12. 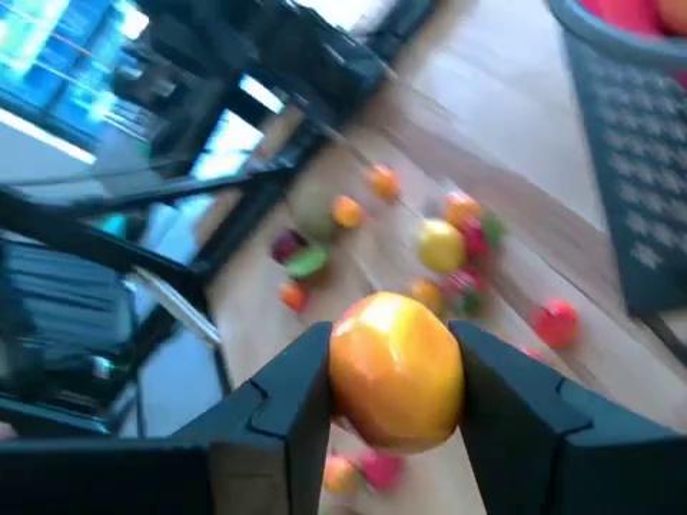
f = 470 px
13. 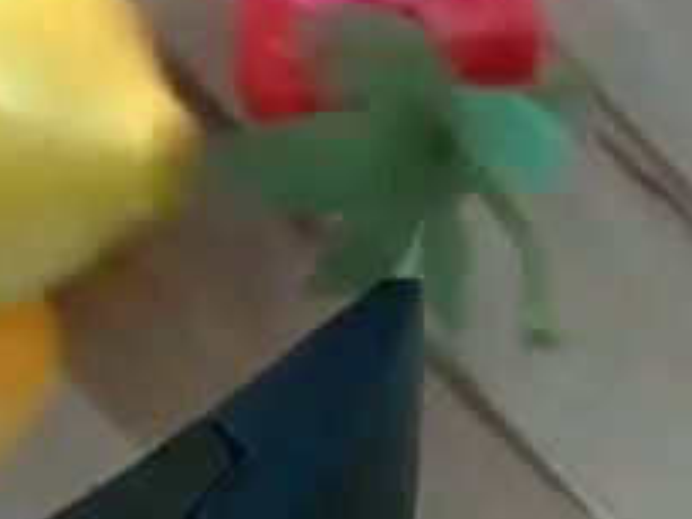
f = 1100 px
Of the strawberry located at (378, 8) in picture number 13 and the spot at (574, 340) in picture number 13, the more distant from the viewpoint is the spot at (574, 340) in picture number 13.
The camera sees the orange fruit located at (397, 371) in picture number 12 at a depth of 3 inches.
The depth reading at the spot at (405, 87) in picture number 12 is 23 inches.
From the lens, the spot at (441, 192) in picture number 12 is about 18 inches away.
